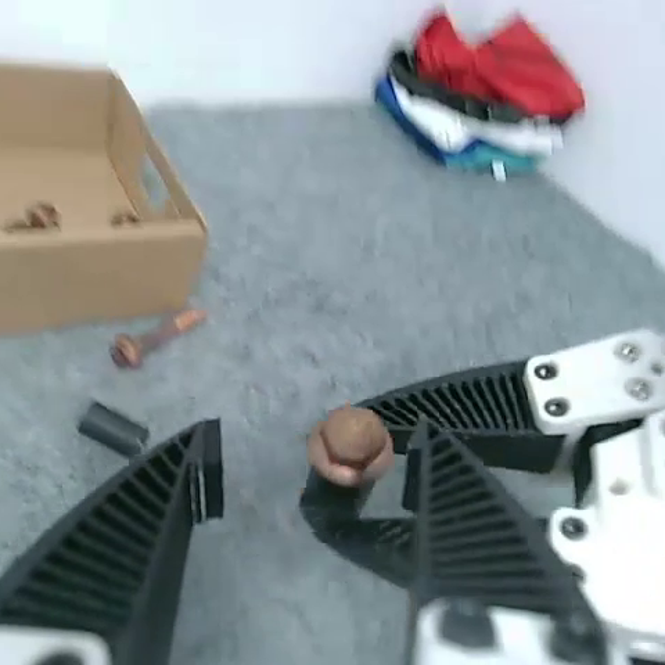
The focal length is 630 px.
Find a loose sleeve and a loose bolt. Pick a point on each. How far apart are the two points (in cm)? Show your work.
Loose sleeve: pixel (112, 426), depth ≈ 28.6 cm
Loose bolt: pixel (155, 338), depth ≈ 33.4 cm
Difference in the image plane ≈ 4.0 cm
Depth difference = 33.4 - 28.6 = 4.8 cm
Total distance = sqrt(difference in the image plane^2 + depth difference^2) = sqrt(4.0^2 + 4.8^2) = 6.2 cm
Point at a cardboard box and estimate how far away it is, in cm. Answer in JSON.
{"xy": [13, 283], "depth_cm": 30.4}
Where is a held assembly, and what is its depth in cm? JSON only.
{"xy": [347, 441], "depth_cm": 14.0}
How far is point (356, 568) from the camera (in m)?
0.314
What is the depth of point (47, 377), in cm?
29.4
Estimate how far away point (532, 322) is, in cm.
49.7
